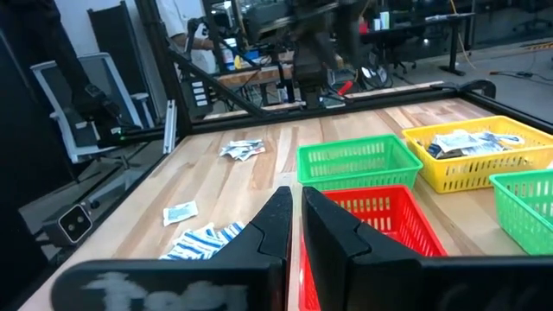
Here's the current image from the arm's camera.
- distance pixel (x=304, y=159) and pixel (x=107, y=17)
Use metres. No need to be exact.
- 3.67 metres
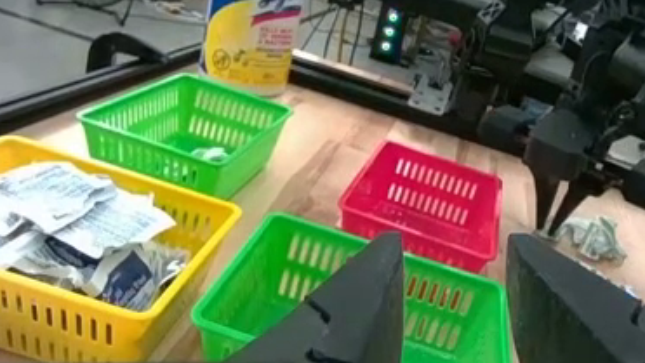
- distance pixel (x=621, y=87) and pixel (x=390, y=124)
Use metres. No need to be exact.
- 0.35 metres
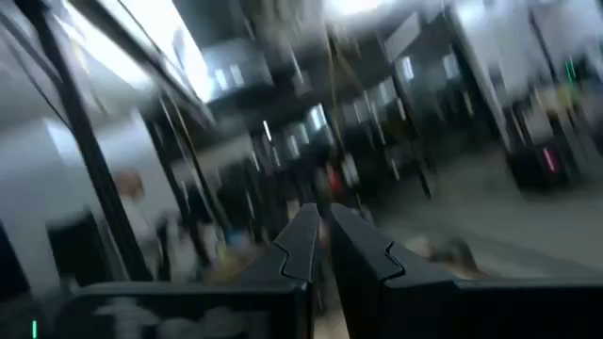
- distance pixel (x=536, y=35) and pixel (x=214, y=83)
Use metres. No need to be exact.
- 3.37 metres
